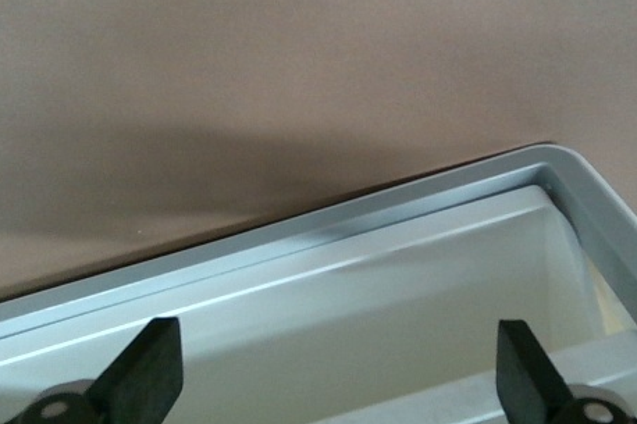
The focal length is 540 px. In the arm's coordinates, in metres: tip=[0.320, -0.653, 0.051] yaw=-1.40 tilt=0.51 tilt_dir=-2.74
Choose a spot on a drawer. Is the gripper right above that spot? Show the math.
Drawer: at (383, 278)
Going straight down, the gripper lands at: (340, 348)
Error right in the image: about 0.018 m
Error up in the image: about -0.011 m, ignoring height (the point only appears above the landing spot because of the viewpoint)
Image right, in the arm's axes = (cos(yaw), sin(yaw)) = (cos(-1.40), sin(-1.40)) = (0.170, -0.985)
Image up, in the arm's axes = (-sin(yaw), cos(yaw)) = (0.985, 0.170)
Move = error right * image right + error up * image up = 0.018 * (0.170, -0.985) + (-0.011) * (0.985, 0.170) = (-0.008, -0.020) m
Target = tip + move = (0.320, -0.653) + (-0.008, -0.020) = (0.312, -0.673) m
Distance to move = sqrt((-0.008)^2 + (-0.020)^2) = 0.022 m
Lined up (within 0.02 m)? 0.022 >= 0.02, so no
